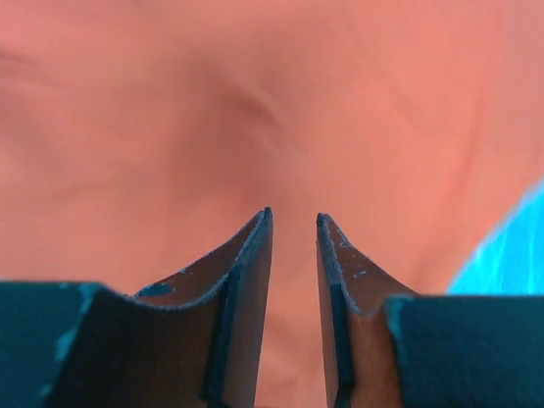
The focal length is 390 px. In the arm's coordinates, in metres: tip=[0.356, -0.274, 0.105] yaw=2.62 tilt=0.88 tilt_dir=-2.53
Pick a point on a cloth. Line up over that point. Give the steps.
Cloth: at (387, 84)
Going straight down, the gripper lands at: (232, 190)
Gap right in the picture ≈ 0.108 m
Gap up in the picture ≈ 0.068 m
Picture right, in the arm's axes = (cos(yaw), sin(yaw)) = (cos(2.62), sin(2.62)) = (-0.867, 0.498)
Picture up, in the arm's axes = (-sin(yaw), cos(yaw)) = (-0.498, -0.867)
Move = gap right × picture right + gap up × picture up = 0.108 × (-0.867, 0.498) + 0.068 × (-0.498, -0.867) = (-0.128, -0.005) m
Goal = tip + move = (0.356, -0.274) + (-0.128, -0.005) = (0.228, -0.279) m
Length of the move = √((-0.128)² + (-0.005)²) = 0.128 m
Lined up already (within 0.02 m)? 0.128 ≥ 0.02, so no
